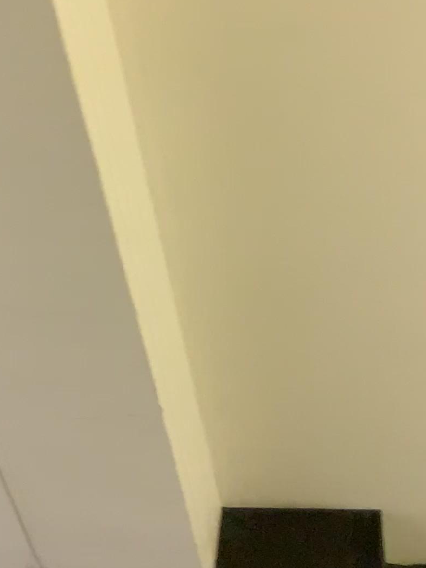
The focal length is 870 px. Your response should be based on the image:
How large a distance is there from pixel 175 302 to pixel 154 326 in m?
0.11

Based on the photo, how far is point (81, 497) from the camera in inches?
55.1

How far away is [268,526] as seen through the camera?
1632 mm

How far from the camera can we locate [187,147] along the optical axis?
3.88 feet

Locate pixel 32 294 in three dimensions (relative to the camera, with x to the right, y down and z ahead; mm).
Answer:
(-236, 14, 1129)

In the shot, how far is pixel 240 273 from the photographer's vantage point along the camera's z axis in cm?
131

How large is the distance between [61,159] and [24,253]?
0.51 feet

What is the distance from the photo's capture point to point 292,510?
1649mm

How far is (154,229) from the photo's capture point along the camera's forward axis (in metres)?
1.26

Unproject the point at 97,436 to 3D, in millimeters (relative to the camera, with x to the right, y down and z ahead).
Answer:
(-172, 226, 1301)

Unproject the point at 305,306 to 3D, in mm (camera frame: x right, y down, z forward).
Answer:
(140, 34, 1341)

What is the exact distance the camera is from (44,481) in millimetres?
1383

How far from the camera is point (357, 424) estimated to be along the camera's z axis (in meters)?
1.50

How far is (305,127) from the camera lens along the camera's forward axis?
3.75 ft

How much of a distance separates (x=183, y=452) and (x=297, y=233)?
0.41m
